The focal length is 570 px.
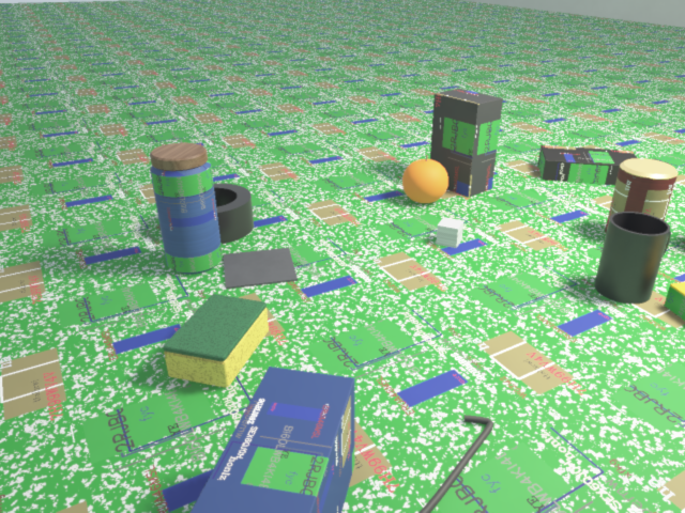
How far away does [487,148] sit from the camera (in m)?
0.93

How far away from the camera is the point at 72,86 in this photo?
170.0 cm

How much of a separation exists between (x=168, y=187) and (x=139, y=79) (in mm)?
1284

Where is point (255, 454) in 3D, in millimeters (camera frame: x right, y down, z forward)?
(-53, 122, 352)

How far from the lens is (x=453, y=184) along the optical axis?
0.96 meters

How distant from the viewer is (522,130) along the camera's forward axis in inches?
51.16

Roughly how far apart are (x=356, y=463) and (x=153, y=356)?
0.25 meters

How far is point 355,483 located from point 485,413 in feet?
0.45

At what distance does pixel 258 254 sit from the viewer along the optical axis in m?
0.77

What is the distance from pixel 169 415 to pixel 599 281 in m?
0.50

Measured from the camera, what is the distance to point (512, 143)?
1.21m

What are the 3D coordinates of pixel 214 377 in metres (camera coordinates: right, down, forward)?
(-0.118, 0.113, 0.535)

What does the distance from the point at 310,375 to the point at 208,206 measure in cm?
34.6

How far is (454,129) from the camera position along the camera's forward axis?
92.3 cm

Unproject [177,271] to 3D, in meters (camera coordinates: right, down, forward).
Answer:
(-0.208, 0.020, 0.731)

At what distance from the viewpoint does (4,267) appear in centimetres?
74.9

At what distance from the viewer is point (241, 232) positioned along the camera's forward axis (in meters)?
0.81

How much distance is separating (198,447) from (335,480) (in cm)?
15.1
